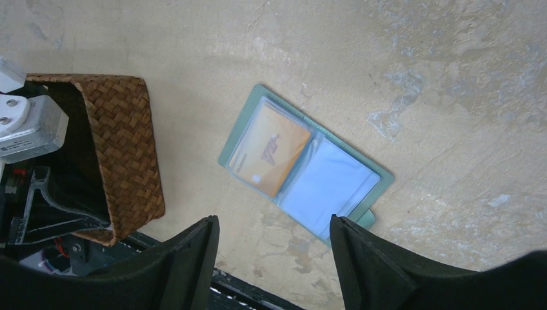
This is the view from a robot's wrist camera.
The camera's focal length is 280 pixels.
How far is point (215, 126) away from point (132, 126), in cm?
Answer: 9.4 centimeters
How far is point (198, 232) away from point (56, 116), in cm?
Answer: 18.3 centimeters
How far is point (121, 214) away from point (144, 264), in cm?
Answer: 28.2 centimeters
Depth to point (257, 135), please. Give it in cm.
Answer: 28.4 centimeters
Give the range difference of point (198, 232) relative to point (144, 264). Give it in cm.
Answer: 3.4 centimeters
